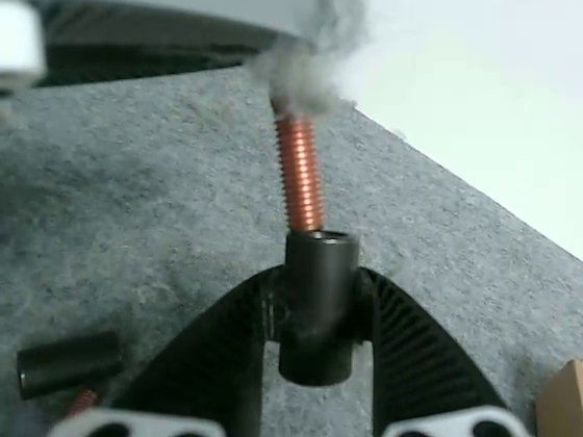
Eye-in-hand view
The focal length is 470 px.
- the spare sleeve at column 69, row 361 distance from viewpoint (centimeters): 18
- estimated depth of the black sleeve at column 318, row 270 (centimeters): 11
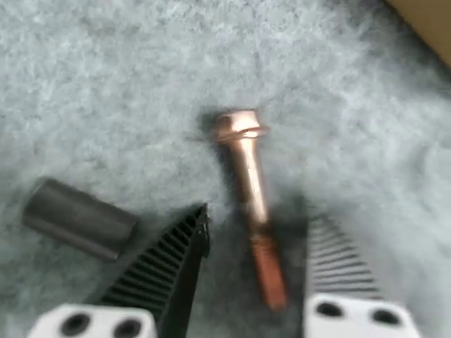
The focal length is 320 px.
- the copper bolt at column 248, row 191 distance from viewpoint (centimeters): 11
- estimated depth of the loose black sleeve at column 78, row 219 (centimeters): 11
